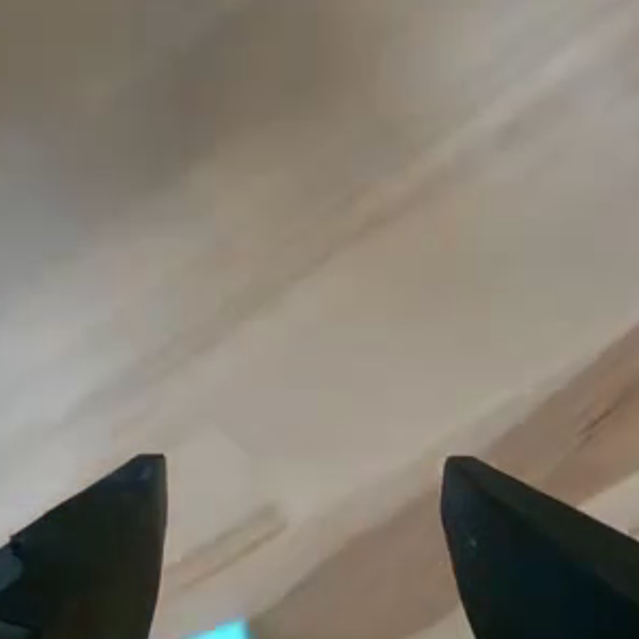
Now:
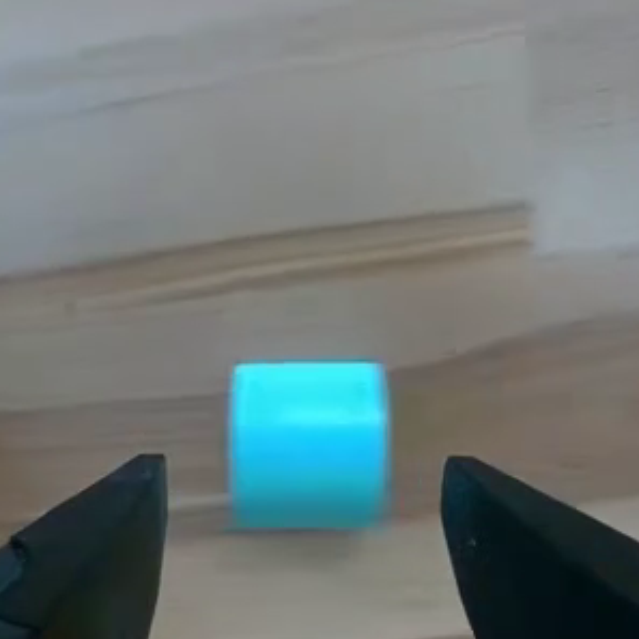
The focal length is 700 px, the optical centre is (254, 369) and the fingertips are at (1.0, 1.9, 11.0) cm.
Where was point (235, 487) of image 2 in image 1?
out of view
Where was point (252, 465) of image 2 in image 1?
out of view
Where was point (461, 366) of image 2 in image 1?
[291, 599]
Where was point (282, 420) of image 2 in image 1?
out of view
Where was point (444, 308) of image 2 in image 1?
[261, 576]
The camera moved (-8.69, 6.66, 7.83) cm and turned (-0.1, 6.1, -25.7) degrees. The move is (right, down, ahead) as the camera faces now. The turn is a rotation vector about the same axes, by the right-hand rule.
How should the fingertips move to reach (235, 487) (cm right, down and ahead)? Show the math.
Same point in image 1: out of view, so can't triangulate
Estimated depth ≈ 13.5 cm
Right of the camera = (x − centre x) × depth / focal length = (235 − 254) × 13.5 / 700 = -0.4 cm
Down from the camera = (y − centre y) × depth / focal length = (487 − 369) × 13.5 / 700 = 2.3 cm
From the fingertips = (right, down, depth) − fingertips = (-0.4, 2.3, 13.5) − (1.0, 1.9, 11.0) = (-1.4, 0.4, 2.5) cm
If I closed now, would that point be between the fingertips? no
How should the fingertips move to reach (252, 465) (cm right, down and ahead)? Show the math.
Same point in image 1: out of view, so can't triangulate
Estimated depth ≈ 13.2 cm
Right of the camera = (x − centre x) × depth / focal length = (252 − 254) × 13.2 / 700 = 0.0 cm
Down from the camera = (y − centre y) × depth / focal length = (465 − 369) × 13.2 / 700 = 1.8 cm
From the fingertips = (right, down, depth) − fingertips = (0.0, 1.8, 13.2) − (1.0, 1.9, 11.0) = (-1.0, -0.1, 2.2) cm
If I closed now, would that point be between the fingertips? no
